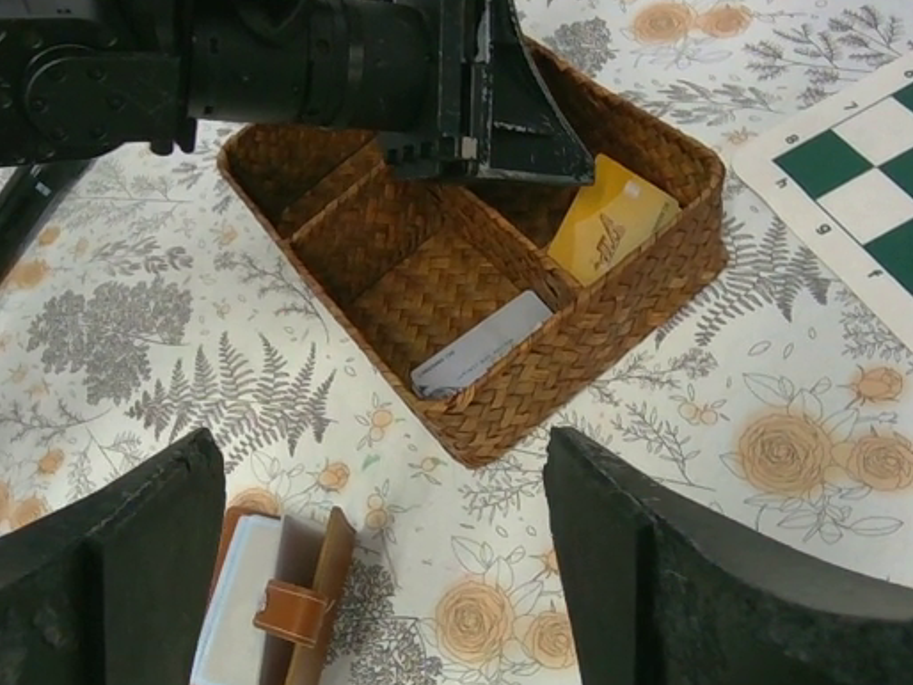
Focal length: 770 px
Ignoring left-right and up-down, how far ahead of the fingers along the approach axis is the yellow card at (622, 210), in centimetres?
24.7

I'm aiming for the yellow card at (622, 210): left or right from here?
right

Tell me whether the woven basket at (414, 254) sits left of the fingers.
No.

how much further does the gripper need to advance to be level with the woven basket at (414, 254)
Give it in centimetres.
28.7

